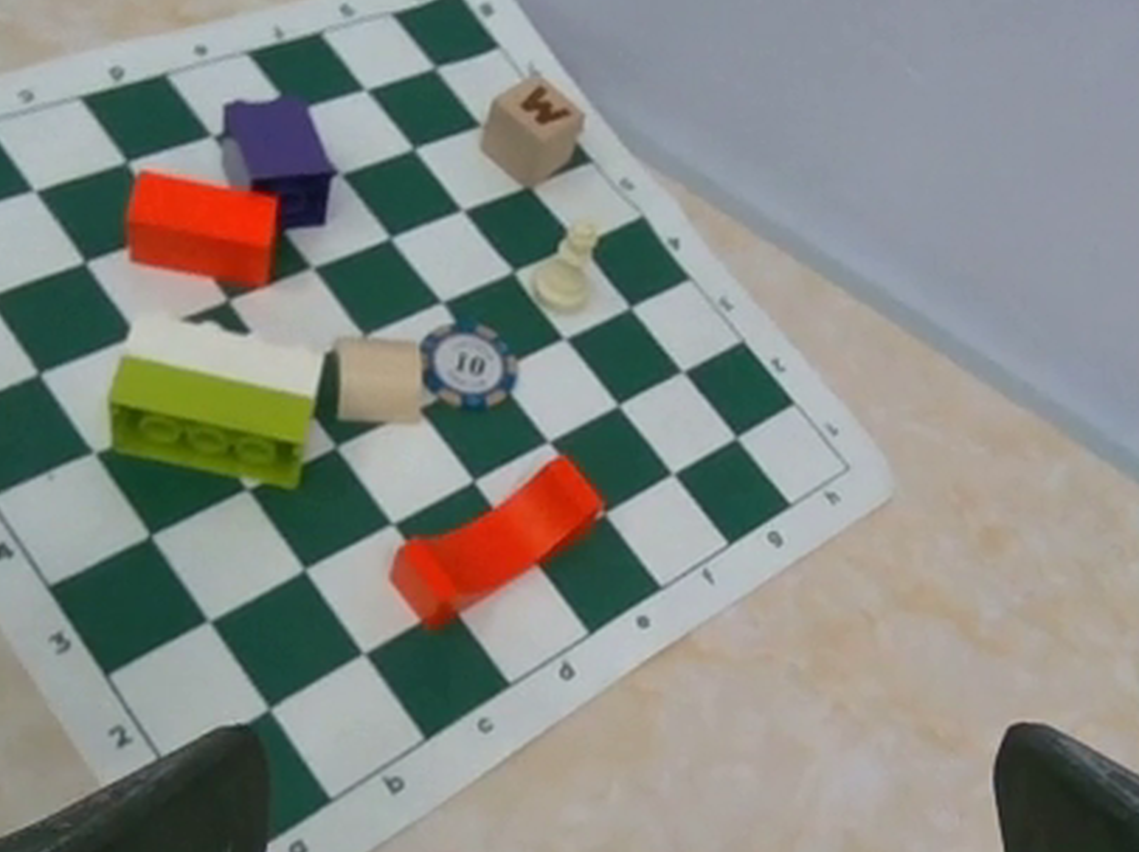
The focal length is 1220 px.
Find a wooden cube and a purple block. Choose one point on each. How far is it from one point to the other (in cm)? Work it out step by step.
Wooden cube: pixel (535, 122), depth ≈ 51.8 cm
Purple block: pixel (279, 164), depth ≈ 46.0 cm
Offset across the image ≈ 9.9 cm
Depth offset = 51.8 − 46.0 = 5.8 cm
Total distance = √(offset across the image² + depth offset²) = √(9.9² + 5.8²) = 11.5 cm
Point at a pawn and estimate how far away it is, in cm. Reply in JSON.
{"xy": [561, 279], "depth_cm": 50.8}
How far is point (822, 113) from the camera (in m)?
0.554
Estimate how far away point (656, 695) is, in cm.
45.1
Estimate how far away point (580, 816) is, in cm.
42.1
